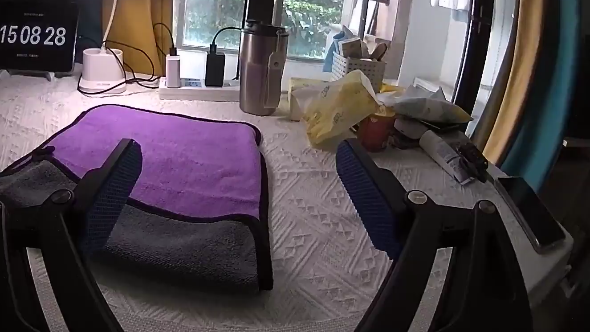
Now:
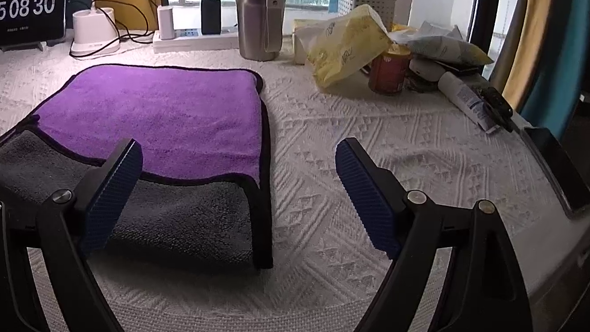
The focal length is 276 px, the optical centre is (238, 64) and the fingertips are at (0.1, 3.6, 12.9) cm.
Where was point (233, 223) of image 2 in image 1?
[241, 253]
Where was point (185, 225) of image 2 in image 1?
[202, 253]
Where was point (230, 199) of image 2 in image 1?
[238, 235]
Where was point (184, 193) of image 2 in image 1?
[197, 228]
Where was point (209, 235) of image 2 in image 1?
[222, 262]
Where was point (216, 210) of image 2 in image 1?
[227, 243]
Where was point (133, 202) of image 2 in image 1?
[153, 234]
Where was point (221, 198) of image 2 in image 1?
[231, 234]
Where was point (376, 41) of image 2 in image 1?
[365, 105]
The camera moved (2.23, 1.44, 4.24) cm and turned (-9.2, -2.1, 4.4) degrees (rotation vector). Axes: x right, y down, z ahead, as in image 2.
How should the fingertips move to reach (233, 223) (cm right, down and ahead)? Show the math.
In image 1: (241, 253)
Lens distortion: too large to triangulate
Depth ≈ 15.2 cm
Right of the camera ≈ -0.3 cm
Down from the camera ≈ 10.0 cm
From the fingertips = (right, down, depth) − fingertips = (-0.3, 10.0, 15.2) − (0.1, 3.6, 12.9) = (-0.4, 6.4, 2.3) cm
Is that point where the fingertips would close? no
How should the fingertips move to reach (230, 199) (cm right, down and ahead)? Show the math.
In image 1: (238, 235)
Lens distortion: too large to triangulate
Depth ≈ 16.8 cm
Right of the camera ≈ -0.5 cm
Down from the camera ≈ 9.1 cm
From the fingertips = (right, down, depth) − fingertips = (-0.5, 9.1, 16.8) − (0.1, 3.6, 12.9) = (-0.6, 5.5, 3.9) cm
Is that point where the fingertips would close? no
